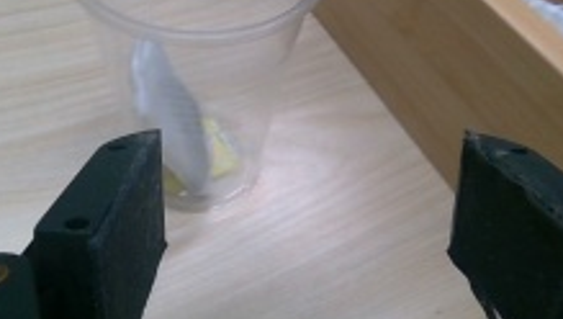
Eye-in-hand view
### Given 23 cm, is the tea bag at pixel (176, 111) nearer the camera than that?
yes

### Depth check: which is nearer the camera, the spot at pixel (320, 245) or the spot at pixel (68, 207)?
spot at pixel (68, 207)

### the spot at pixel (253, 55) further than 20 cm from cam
no

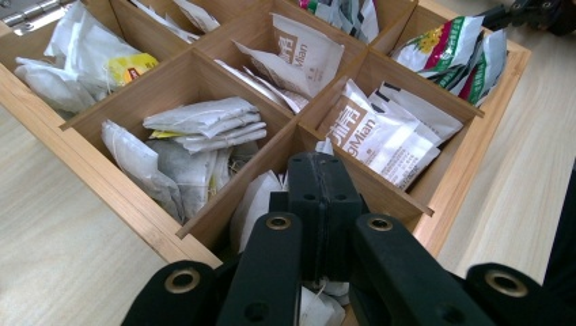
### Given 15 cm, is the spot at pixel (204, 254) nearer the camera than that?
yes

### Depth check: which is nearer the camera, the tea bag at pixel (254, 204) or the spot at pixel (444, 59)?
tea bag at pixel (254, 204)

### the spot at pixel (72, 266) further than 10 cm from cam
yes

